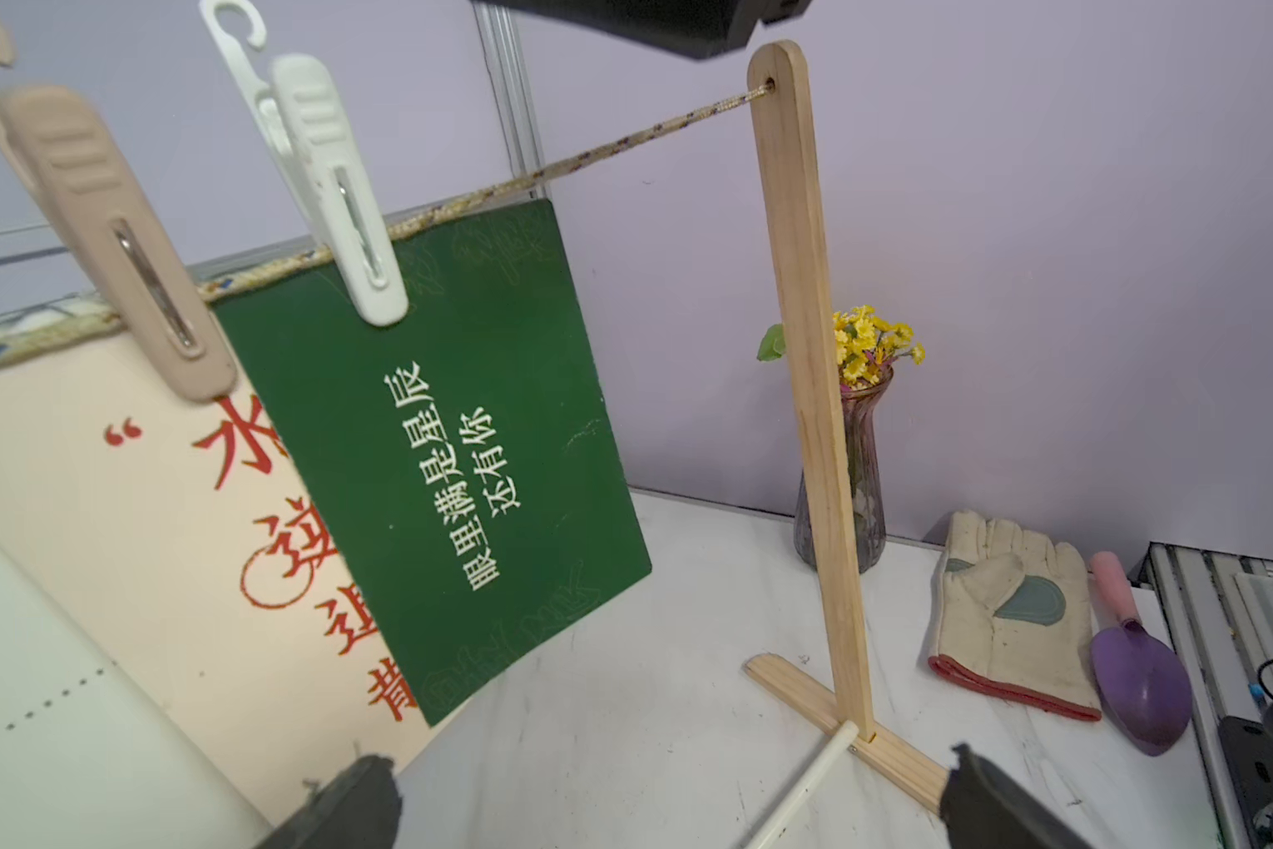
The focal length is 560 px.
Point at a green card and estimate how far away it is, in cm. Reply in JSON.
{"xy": [439, 417], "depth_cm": 17.6}
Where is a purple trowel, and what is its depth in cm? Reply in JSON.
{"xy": [1138, 673], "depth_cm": 46.5}
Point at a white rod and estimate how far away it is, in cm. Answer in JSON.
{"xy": [772, 829], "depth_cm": 41.2}
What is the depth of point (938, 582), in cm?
60.2
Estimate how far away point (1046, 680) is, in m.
0.486
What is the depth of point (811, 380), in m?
0.320
